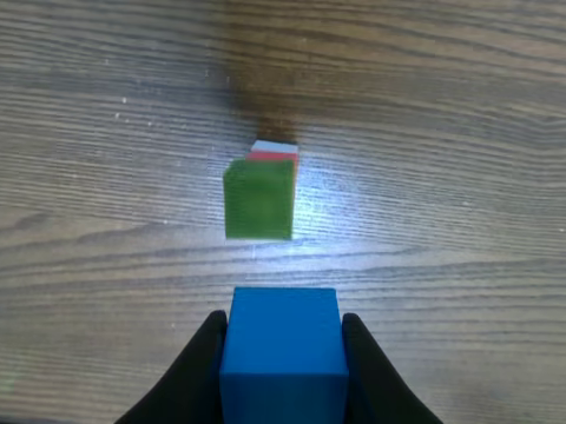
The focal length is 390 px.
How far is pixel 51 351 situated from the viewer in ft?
0.987

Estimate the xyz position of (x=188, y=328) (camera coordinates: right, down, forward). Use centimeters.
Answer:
(-7.1, 8.7, 28.7)

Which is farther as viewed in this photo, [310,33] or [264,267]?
[264,267]

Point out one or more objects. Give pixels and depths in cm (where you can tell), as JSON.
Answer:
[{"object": "blue cube", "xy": [283, 351], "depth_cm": 8.0}, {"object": "green cube", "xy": [258, 201]}]

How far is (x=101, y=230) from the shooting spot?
0.866ft

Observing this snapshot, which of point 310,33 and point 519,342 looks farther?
point 519,342

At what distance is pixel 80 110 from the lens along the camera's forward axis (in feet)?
0.781

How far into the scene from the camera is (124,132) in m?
0.241

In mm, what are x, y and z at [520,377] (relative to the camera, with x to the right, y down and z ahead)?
(179, 125, 288)

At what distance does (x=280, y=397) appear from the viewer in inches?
3.04

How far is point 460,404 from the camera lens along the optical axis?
300 mm

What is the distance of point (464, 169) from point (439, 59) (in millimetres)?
67

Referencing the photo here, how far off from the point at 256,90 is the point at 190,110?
42 mm

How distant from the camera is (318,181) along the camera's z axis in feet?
0.807

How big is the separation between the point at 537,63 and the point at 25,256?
35.2cm

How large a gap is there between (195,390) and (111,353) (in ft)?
0.886

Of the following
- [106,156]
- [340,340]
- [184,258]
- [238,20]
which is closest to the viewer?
[340,340]

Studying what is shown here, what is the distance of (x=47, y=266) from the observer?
0.275 metres
